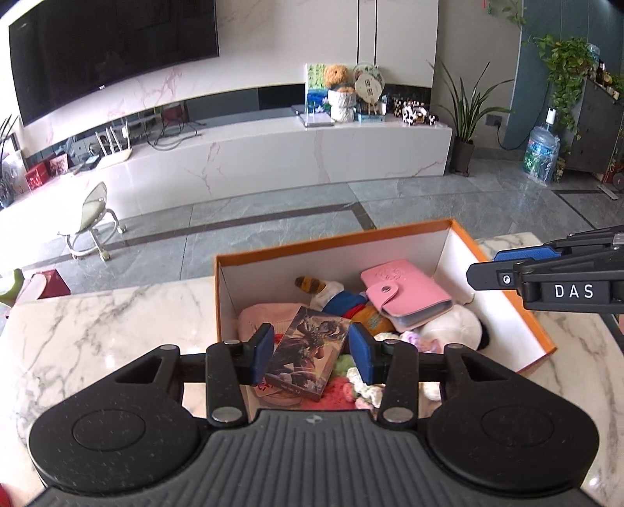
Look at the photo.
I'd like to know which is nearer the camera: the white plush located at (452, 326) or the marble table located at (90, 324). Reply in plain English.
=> From the camera's viewpoint, the closer of the white plush located at (452, 326) and the marble table located at (90, 324) is the white plush.
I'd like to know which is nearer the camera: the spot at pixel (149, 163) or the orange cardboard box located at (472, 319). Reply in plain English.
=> From the camera's viewpoint, the closer of the spot at pixel (149, 163) and the orange cardboard box located at (472, 319) is the orange cardboard box located at (472, 319).
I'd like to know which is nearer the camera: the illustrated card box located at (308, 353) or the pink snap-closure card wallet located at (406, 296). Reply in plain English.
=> From the camera's viewpoint, the closer of the illustrated card box located at (308, 353) and the pink snap-closure card wallet located at (406, 296) is the illustrated card box.
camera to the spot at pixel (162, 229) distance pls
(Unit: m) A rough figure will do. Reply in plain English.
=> The spot at pixel (162, 229) sits 1.21 m from the camera.
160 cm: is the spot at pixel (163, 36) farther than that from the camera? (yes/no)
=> No.
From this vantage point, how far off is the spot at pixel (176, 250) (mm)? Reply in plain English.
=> Looking through the camera, the spot at pixel (176, 250) is about 1100 mm away.
